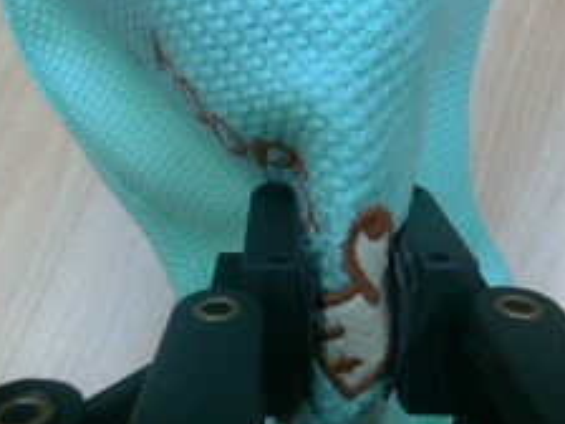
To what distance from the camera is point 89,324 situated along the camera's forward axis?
211mm

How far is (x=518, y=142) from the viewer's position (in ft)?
0.678

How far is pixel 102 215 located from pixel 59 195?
0.069 ft

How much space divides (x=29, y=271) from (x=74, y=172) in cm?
4.3

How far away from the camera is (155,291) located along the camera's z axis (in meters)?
0.210

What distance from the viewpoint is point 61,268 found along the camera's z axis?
218 millimetres

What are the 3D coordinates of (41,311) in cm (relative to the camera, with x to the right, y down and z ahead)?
(-9.4, 3.9, 21.4)

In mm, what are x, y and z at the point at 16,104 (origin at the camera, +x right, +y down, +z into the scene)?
(-114, -46, 239)

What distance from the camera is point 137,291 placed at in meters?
0.211

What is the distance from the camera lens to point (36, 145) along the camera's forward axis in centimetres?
23.3

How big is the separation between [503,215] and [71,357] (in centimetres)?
17.1

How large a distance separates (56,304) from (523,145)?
190mm

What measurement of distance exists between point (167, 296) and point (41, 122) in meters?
0.094

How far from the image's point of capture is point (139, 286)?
8.33 inches

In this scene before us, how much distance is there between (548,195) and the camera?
200 mm

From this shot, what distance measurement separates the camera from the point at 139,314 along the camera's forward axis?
209 mm

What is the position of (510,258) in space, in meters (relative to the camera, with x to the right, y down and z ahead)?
(0.083, 0.017, 0.196)

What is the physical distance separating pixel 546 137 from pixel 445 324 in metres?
0.151
